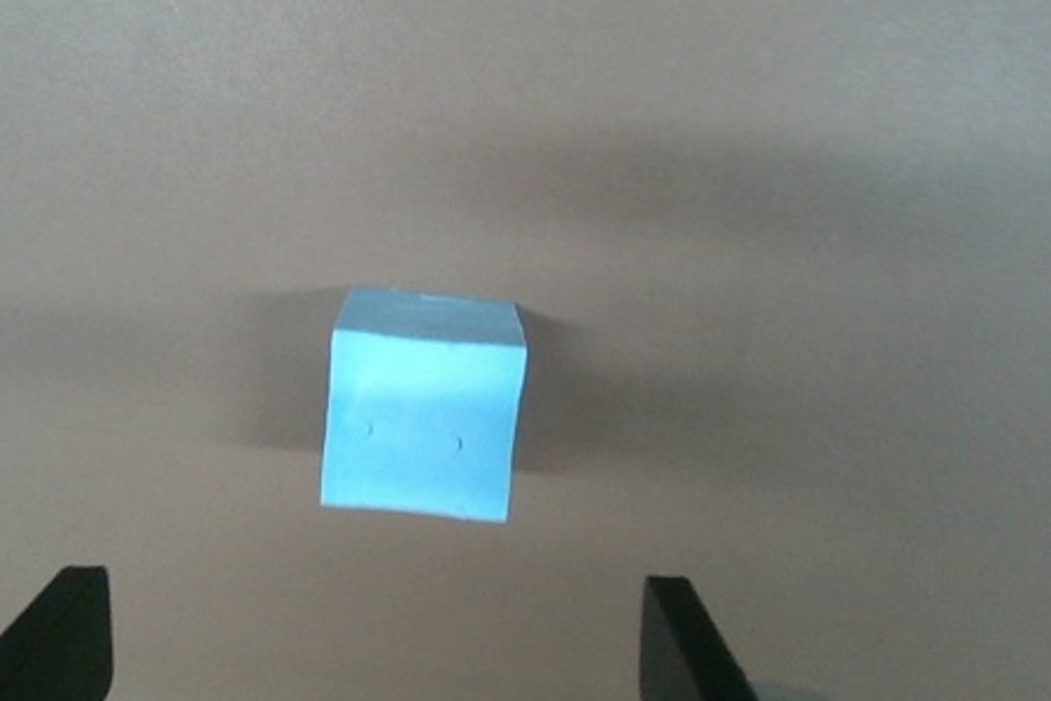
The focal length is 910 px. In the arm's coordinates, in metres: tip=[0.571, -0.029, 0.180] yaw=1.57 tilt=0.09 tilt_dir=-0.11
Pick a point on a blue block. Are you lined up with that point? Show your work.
Blue block: at (429, 369)
Where the gripper would land: (405, 410)
Offset right in the image ≈ 0.008 m
Offset up in the image ≈ 0.013 m
Image right, in the arm's axes = (cos(yaw), sin(yaw)) = (cos(1.57), sin(1.57)) = (0.001, 1.000)
Image up, in the arm's axes = (-sin(yaw), cos(yaw)) = (-1.000, 0.001)
Move = offset right × image right + offset up × image up = 0.008 × (0.001, 1.000) + 0.013 × (-1.000, 0.001) = (-0.013, 0.008) m
Goal = tip + move = (0.571, -0.029) + (-0.013, 0.008) = (0.558, -0.021) m
Distance to move = √((-0.013)² + 0.008²) = 0.015 m
Lined up (within 0.02 m)? 0.015 < 0.02, so yes
